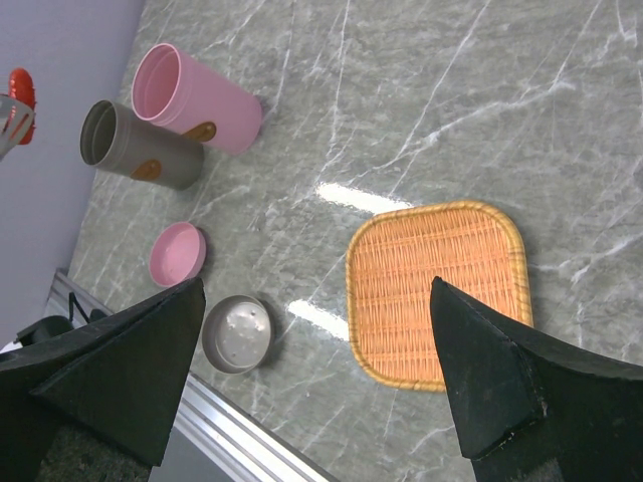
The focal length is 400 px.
Range to the point at (491,161)?
43.4 centimetres

Find the depth of the point at (232,347).
57.6 centimetres

What's farther from the viewpoint: the point at (526,408) or the point at (267,240)?
The point at (267,240)

Give the 3D distance separating the point at (181,196) and the point at (215,40).
29.0 centimetres

